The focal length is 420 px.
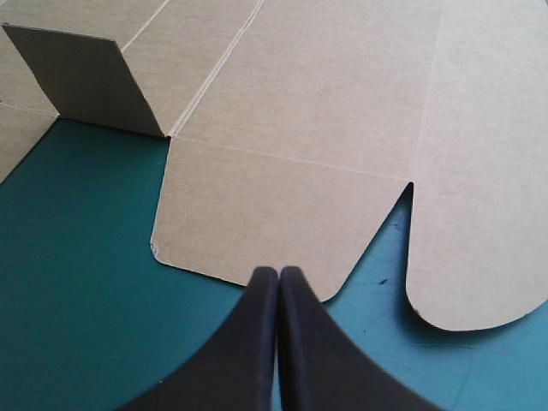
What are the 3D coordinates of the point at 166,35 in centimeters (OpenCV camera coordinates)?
(-10.2, -14.4, 40.8)

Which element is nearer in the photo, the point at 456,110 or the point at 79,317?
the point at 79,317

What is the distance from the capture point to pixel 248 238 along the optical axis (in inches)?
10.63

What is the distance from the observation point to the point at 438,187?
0.292 meters

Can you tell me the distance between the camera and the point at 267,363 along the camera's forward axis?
0.074 metres

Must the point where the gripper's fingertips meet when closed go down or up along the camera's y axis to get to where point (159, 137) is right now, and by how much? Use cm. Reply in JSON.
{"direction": "up", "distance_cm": 6.9}

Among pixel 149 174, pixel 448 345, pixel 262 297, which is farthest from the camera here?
pixel 149 174

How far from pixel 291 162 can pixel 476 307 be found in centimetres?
15.0

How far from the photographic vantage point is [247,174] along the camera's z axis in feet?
0.991

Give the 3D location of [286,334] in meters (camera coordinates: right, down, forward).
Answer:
(0.003, 0.031, 0.090)

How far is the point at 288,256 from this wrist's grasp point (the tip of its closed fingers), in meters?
0.139

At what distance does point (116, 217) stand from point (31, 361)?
9.5cm

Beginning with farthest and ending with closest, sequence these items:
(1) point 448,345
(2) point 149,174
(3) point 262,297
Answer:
1. (2) point 149,174
2. (1) point 448,345
3. (3) point 262,297

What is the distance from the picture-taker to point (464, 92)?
350 millimetres

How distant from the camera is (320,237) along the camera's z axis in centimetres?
26.9

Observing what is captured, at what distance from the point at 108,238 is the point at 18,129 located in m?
0.137

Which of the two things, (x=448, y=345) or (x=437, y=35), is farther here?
(x=437, y=35)

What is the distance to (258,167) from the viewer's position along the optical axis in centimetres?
30.6

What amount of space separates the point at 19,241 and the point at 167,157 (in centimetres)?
11.0

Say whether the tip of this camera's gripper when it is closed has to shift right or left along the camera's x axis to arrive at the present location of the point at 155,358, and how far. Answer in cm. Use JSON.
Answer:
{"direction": "left", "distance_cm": 6.4}

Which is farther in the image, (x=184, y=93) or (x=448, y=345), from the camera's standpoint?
(x=184, y=93)

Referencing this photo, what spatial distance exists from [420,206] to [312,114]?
0.114 meters

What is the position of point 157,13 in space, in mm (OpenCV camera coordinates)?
(-116, -174, 430)

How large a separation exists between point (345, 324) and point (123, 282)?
0.132 meters

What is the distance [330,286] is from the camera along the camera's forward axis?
0.815ft

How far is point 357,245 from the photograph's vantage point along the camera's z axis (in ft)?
0.873

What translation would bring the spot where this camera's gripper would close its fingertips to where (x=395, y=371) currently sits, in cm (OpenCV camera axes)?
(6.1, 6.3, 9.6)
